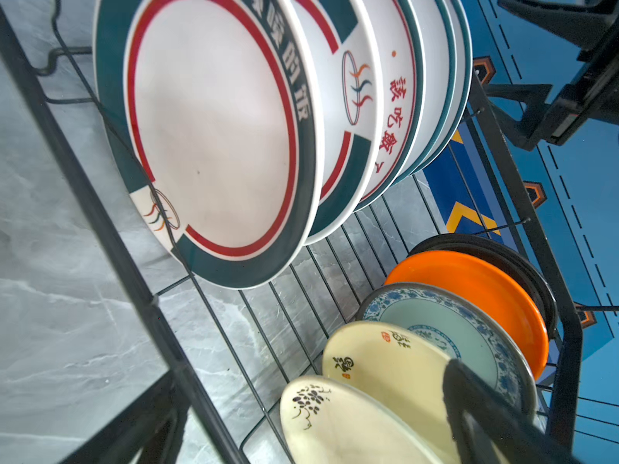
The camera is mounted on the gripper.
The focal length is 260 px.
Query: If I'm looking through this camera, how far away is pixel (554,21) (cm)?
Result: 18.0 cm
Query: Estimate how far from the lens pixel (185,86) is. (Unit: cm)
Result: 15.2 cm
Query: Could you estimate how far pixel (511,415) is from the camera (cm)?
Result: 6.6 cm
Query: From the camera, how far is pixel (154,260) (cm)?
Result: 20.9 cm
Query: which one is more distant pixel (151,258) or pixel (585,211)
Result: pixel (585,211)
